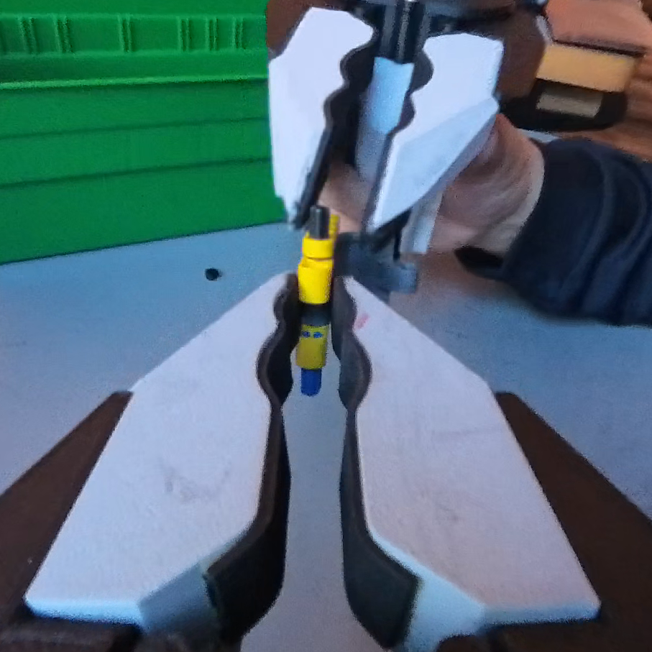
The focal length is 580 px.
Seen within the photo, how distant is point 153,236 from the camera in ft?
1.177

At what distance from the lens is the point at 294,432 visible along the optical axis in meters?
0.264

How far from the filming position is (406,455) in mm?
83

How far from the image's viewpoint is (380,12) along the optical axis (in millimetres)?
208

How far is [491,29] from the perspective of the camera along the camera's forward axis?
0.199 m

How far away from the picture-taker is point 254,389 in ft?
0.311

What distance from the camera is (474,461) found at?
0.082 meters

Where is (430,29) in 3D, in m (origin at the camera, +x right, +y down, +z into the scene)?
(0.037, -0.104, 0.207)

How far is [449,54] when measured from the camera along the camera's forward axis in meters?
0.184

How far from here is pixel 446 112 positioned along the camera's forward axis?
15.9 centimetres
